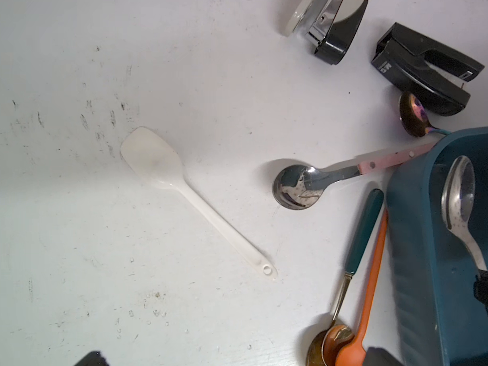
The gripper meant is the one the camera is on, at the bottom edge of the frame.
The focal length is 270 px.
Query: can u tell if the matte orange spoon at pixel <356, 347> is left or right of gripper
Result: Right.
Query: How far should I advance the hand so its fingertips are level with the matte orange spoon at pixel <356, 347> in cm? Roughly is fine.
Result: Approx. 11 cm.
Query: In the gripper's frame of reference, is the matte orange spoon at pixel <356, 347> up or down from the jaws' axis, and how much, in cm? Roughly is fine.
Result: Down: 14 cm.
